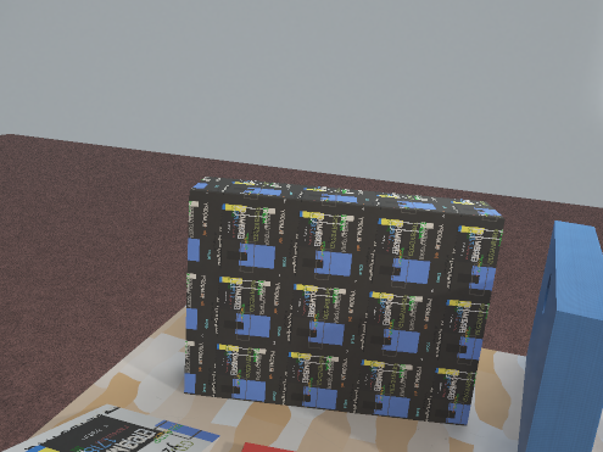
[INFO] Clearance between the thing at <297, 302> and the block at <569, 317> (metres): 0.034
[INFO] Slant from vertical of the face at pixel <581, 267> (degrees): 90
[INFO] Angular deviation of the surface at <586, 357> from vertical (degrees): 0
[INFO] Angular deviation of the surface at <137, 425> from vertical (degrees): 73
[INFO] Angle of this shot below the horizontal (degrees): 16
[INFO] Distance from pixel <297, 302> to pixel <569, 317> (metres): 0.169
